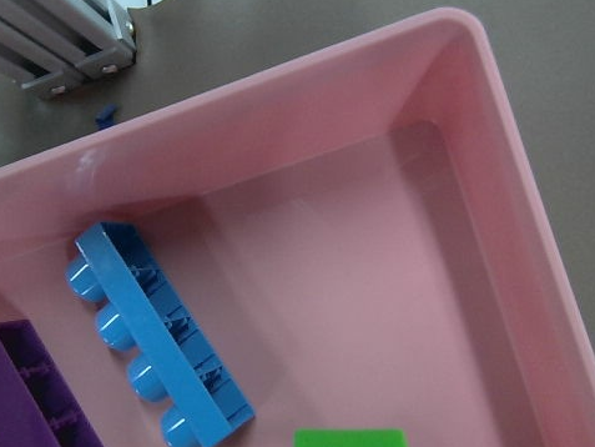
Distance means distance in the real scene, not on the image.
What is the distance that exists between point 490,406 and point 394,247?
0.307 ft

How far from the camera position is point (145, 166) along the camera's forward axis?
26.6 cm

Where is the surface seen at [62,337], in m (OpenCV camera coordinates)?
(-0.137, 0.067, 0.335)

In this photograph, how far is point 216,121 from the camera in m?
0.241

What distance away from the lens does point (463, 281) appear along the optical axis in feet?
0.969

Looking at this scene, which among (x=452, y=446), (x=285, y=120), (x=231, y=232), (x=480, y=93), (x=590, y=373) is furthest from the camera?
(x=231, y=232)

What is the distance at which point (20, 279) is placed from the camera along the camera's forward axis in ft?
1.127

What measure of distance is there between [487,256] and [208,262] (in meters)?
0.149

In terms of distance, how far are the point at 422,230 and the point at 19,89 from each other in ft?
0.830

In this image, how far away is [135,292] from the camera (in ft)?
0.961

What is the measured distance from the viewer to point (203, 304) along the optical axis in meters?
0.321

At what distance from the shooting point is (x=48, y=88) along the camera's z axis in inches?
13.13

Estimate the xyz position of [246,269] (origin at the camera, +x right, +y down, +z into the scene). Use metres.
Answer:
(-0.028, 0.025, 0.318)

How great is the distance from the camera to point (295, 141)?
0.947ft

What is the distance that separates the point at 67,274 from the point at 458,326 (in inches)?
8.30

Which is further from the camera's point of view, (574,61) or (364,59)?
(574,61)

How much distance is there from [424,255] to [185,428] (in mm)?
151

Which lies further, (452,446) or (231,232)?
(231,232)

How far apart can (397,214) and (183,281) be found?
0.124 meters

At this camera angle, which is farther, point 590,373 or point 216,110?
point 216,110

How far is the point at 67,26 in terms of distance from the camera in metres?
0.295

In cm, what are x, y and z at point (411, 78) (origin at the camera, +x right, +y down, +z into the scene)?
(4.9, -6.3, 25.1)

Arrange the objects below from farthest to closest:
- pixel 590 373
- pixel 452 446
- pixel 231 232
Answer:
pixel 231 232 → pixel 452 446 → pixel 590 373
